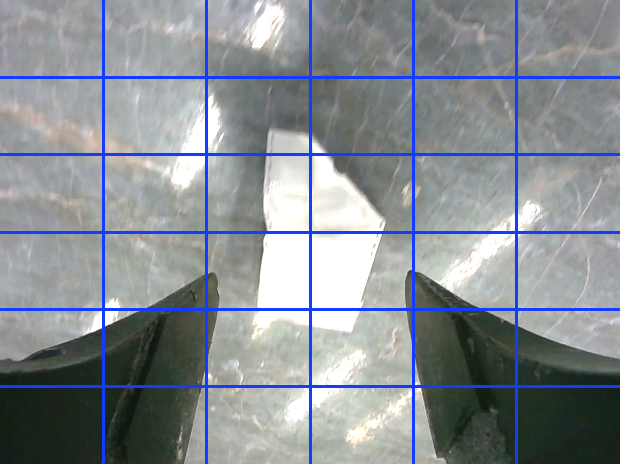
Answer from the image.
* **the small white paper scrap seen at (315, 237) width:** 47 mm.
